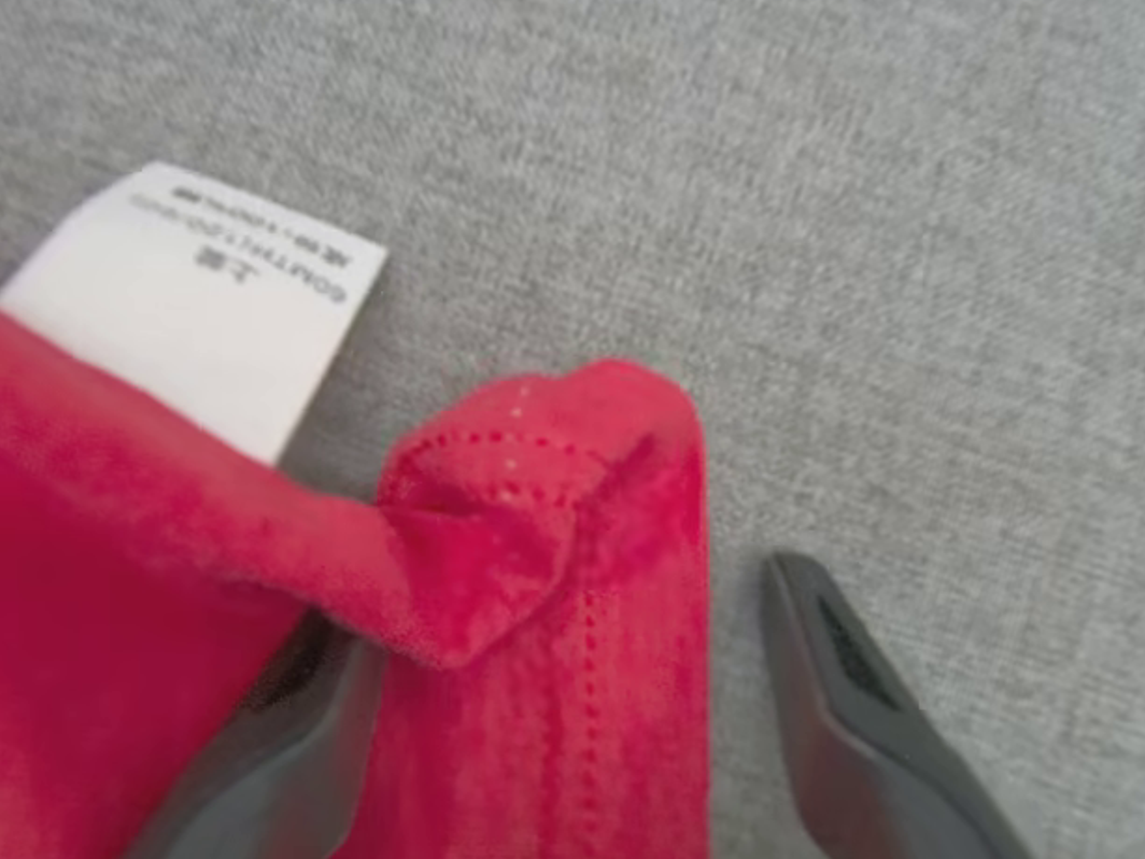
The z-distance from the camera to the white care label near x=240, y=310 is 9 centimeters.
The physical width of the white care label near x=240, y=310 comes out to 3 centimeters.
